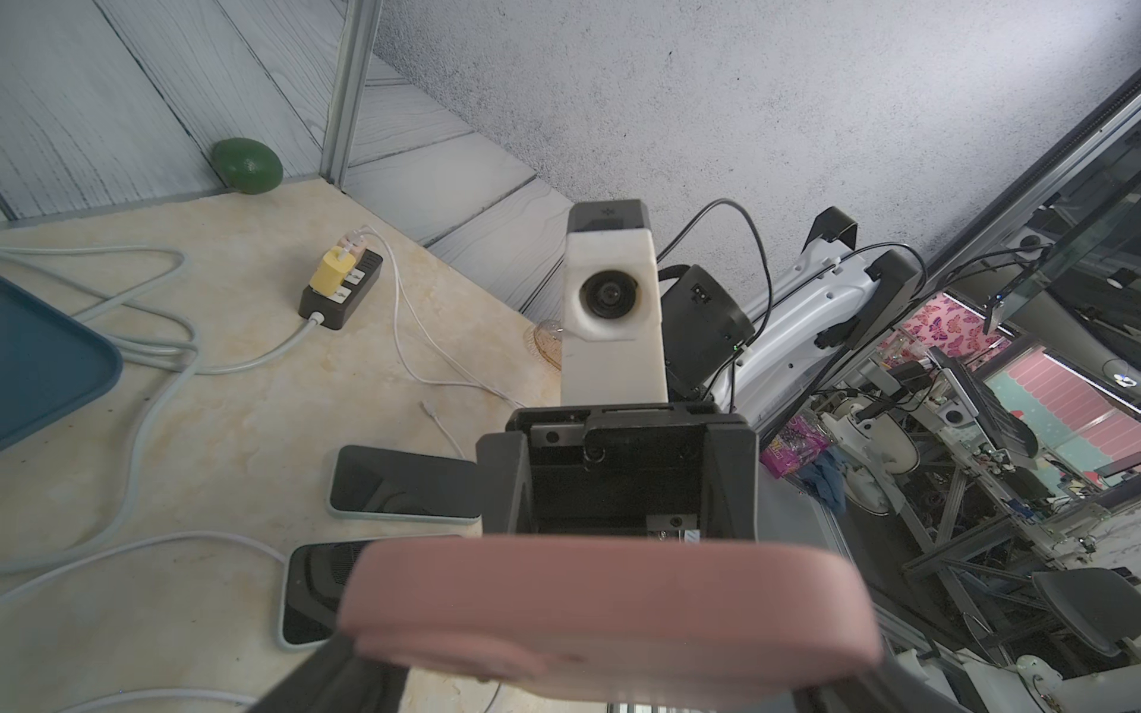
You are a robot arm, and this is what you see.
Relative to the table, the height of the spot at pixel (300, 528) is 0.000 metres.
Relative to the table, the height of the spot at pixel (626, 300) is 0.333 metres.
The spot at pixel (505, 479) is 0.267 metres above the table.
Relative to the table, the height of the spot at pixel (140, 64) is 0.127 metres.
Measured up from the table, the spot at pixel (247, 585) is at 0.000 metres.
